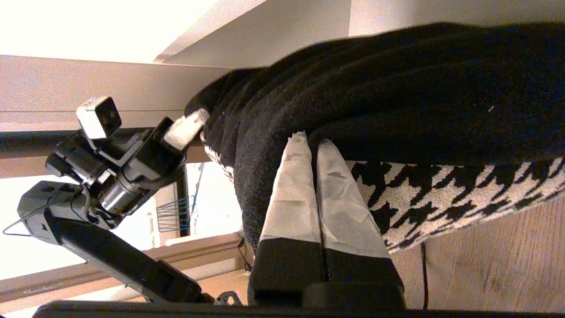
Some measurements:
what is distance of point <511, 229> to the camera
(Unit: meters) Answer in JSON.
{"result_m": 0.470}

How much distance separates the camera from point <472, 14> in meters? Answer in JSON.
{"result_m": 0.421}

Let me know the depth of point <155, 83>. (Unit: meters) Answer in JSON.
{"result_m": 0.525}

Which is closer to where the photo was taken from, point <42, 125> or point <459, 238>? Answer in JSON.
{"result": "point <42, 125>"}

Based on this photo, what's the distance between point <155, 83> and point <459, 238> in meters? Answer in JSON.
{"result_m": 0.658}

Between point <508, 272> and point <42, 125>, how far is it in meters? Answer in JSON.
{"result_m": 0.840}

